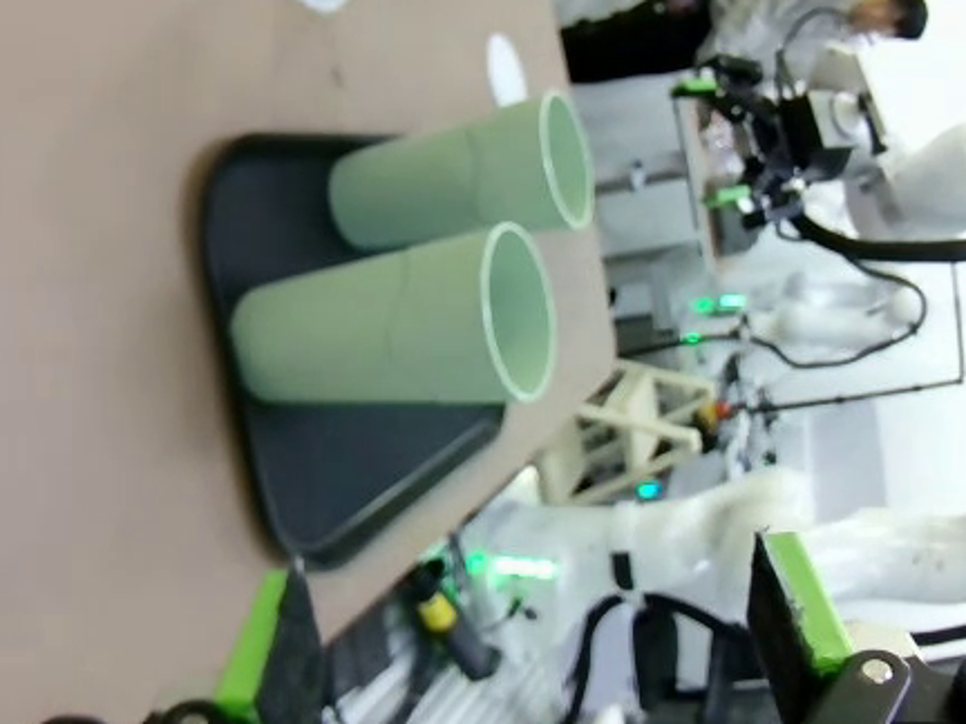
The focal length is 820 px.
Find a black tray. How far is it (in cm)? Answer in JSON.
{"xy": [338, 470], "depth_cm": 50.5}
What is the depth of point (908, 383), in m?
2.83
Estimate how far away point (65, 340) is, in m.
0.34
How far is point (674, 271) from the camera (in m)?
2.71
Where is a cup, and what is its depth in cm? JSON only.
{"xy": [443, 322], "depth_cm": 36.5}
